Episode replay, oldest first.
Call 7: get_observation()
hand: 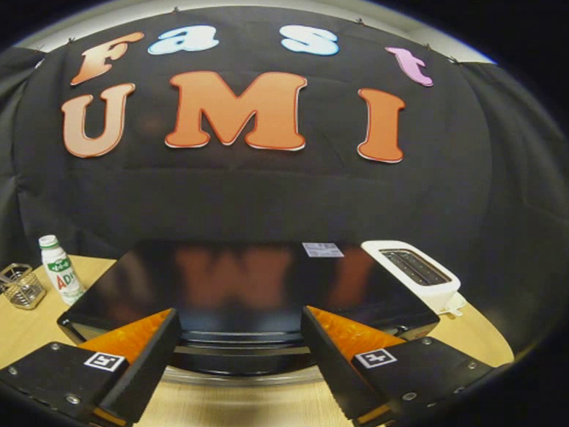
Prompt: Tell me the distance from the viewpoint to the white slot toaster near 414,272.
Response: Around 340 millimeters.

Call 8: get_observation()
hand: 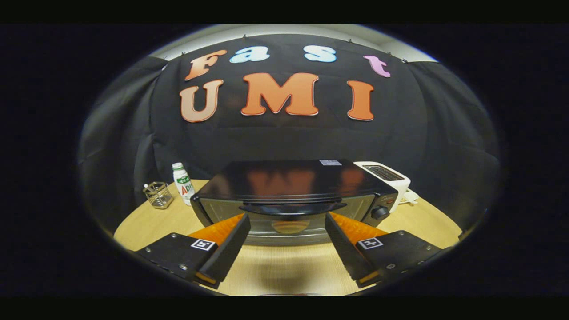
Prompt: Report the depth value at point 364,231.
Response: It's 99 millimeters away.

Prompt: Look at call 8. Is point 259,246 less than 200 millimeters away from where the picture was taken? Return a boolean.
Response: false

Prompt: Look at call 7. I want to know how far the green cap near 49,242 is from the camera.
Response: Looks like 268 millimeters.

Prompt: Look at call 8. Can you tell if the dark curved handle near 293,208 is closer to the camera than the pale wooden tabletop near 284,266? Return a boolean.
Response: true

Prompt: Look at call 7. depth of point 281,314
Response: It's about 186 millimeters away.

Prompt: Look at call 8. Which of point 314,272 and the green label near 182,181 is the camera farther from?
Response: The more distant is the green label near 182,181.

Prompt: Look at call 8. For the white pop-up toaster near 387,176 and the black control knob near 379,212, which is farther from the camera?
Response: Farther: the white pop-up toaster

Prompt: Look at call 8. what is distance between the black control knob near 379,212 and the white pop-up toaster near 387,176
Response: Somewhere around 200 millimeters.

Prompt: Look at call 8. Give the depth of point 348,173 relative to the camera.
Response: It's roughly 304 millimeters from the lens.

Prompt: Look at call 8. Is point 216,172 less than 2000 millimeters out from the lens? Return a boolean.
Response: true

